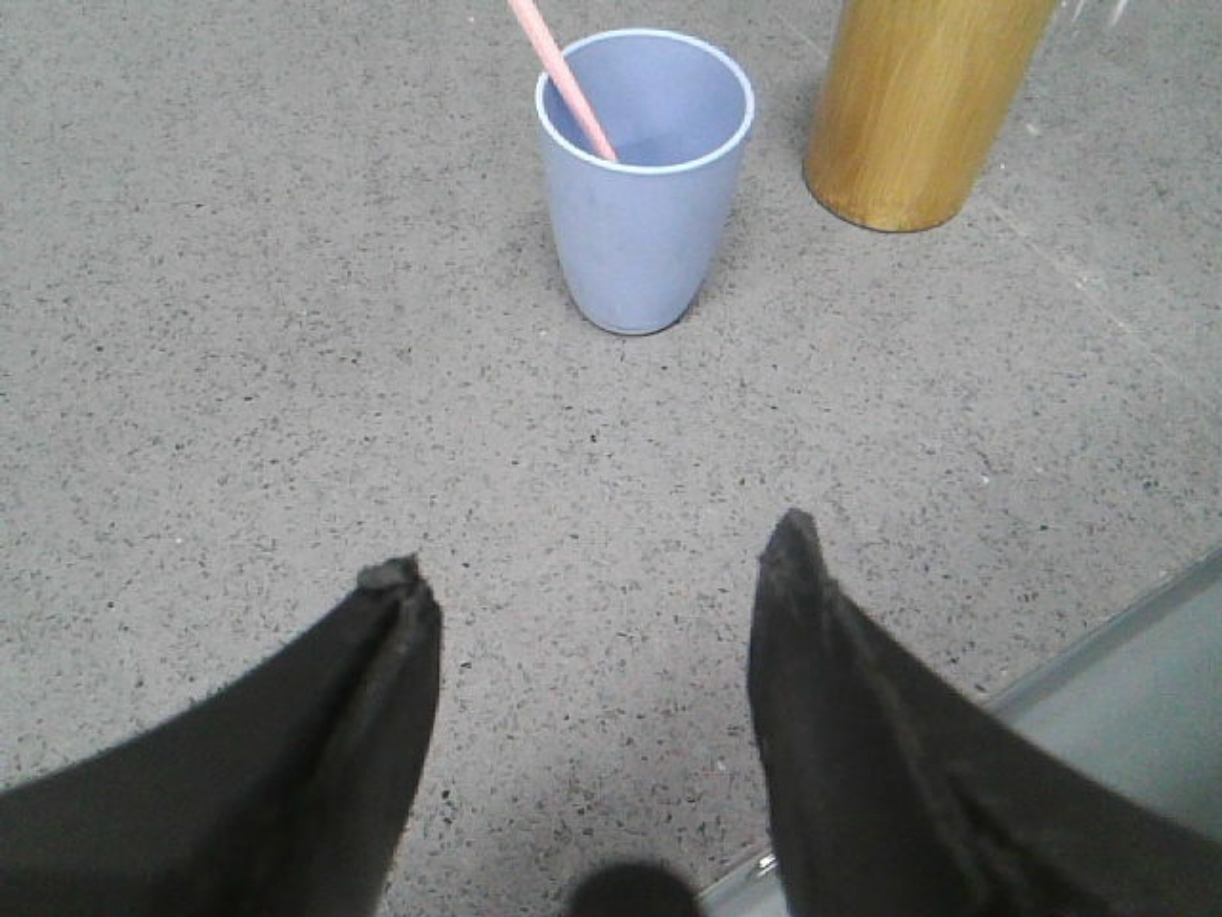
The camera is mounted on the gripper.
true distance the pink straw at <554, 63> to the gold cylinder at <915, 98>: 155 millimetres
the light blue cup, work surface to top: 107 millimetres
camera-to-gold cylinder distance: 389 millimetres
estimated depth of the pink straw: 334 millimetres
